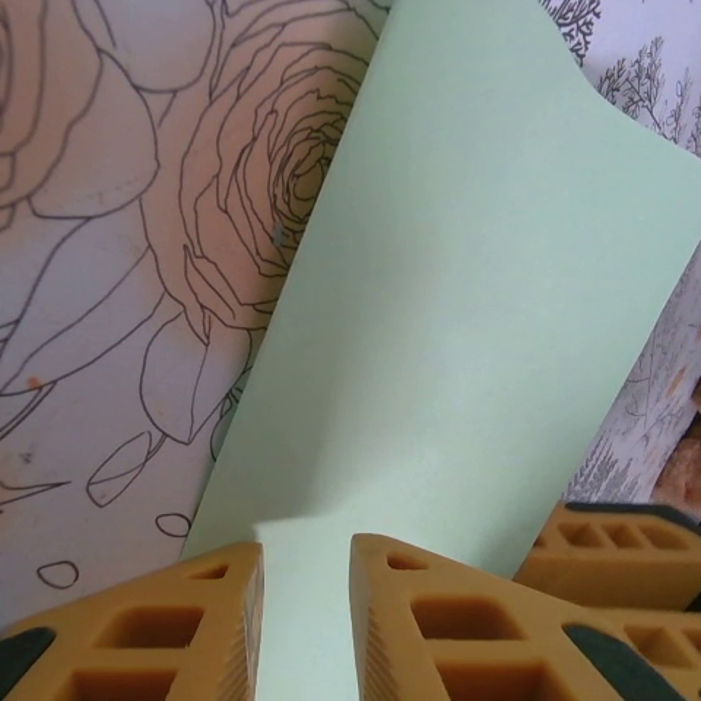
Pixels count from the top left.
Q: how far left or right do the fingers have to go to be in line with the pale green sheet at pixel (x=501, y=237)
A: Seen from the wrist camera, the pale green sheet at pixel (x=501, y=237) is offset from the fingertips by 3.3 centimeters right.
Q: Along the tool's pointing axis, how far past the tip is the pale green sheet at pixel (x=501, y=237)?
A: To be level with the pale green sheet at pixel (x=501, y=237), the gripper must still advance 2.6 centimeters.
